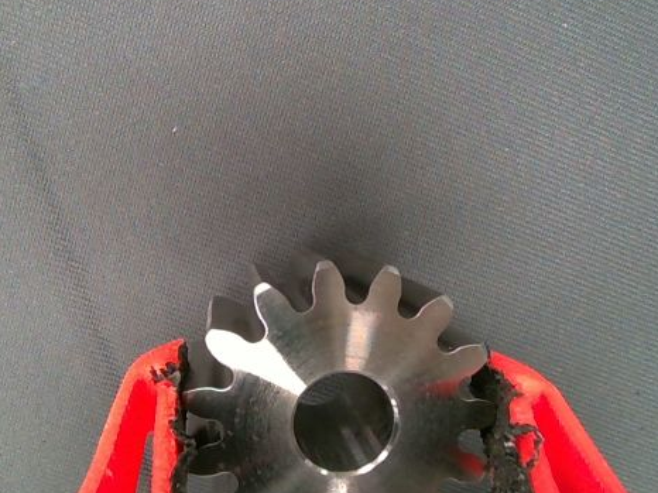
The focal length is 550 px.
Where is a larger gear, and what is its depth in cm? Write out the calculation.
Location: (342, 420)
Edge pixels: (212, 420), (491, 405)
Size in pixels = √((491 − 212)² + (420 − 405)²) = 279 px
True size ≈ 4.2 cm
Distance = focal length × true size ÷ size in pixels = 550 × 4.2 ÷ 279 = 8.3 cm
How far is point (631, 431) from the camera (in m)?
0.143
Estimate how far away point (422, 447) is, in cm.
8.2
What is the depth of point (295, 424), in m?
0.083
